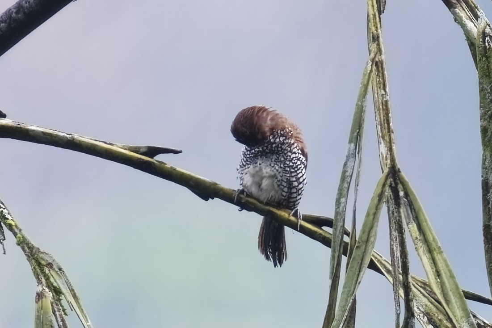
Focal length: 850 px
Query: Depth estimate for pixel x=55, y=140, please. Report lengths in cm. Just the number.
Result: 36.0
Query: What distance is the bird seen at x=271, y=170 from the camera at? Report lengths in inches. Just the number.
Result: 21.3
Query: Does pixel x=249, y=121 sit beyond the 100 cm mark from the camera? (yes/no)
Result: no
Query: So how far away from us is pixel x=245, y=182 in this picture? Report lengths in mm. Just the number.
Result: 539
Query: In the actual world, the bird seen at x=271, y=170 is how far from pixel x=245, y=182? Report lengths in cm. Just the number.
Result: 1.8
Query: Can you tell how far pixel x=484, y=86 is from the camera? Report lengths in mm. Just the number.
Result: 277
